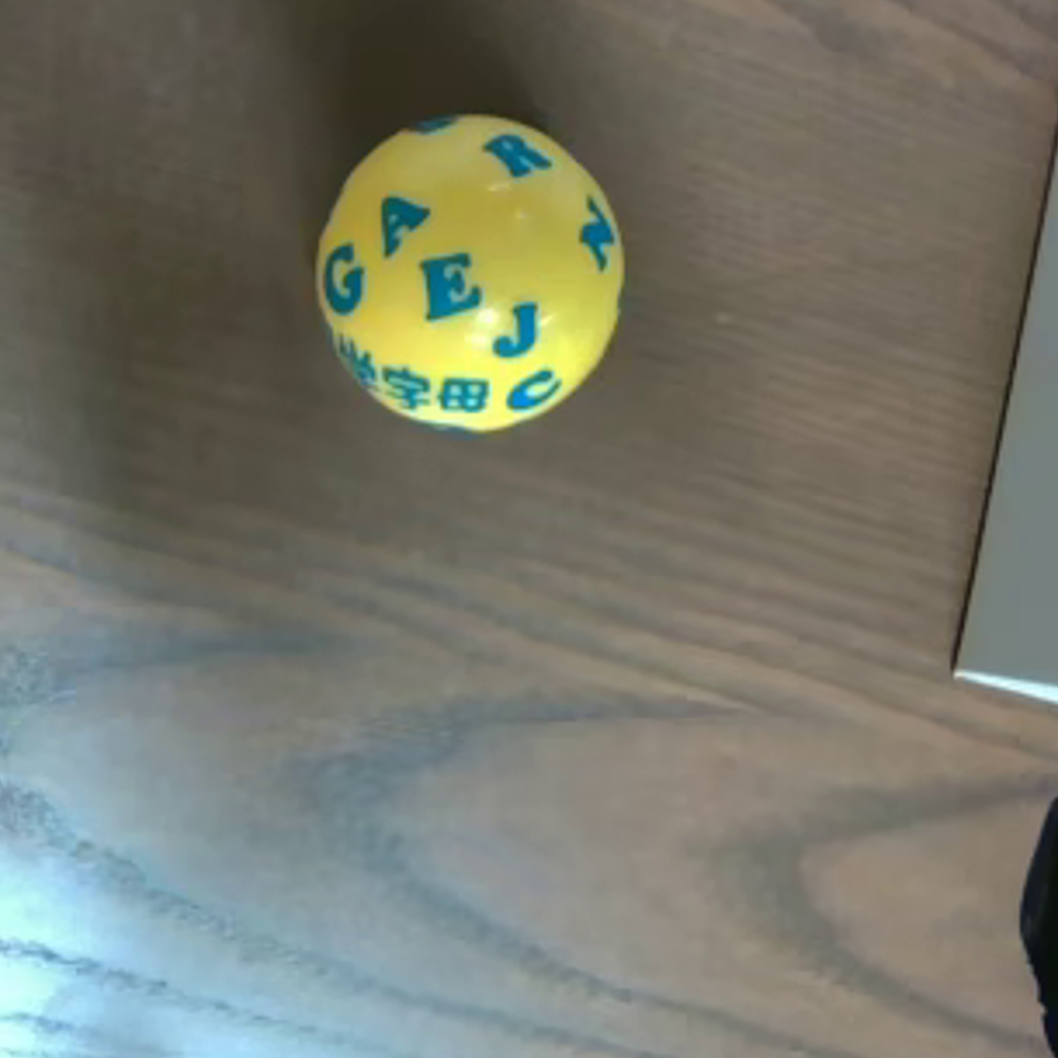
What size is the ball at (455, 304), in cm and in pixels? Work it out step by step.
Physical span: about 6.1 cm
Edges: (403, 410), (540, 137)
Apparent span = sqrt((540 - 403)^2 + (410 - 137)^2) = 305 px
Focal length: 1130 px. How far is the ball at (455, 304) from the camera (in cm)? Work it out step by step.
Depth = focal length * physical span / apparent span = 1130 * 6.1 / 305 = 22.6 cm
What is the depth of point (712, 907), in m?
0.284
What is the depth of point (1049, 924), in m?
0.092
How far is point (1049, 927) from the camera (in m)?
0.092
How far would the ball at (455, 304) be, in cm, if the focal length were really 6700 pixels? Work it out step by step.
Depth = focal length * physical span / apparent span = 6700 * 6.1 / 305 = 134.0 cm
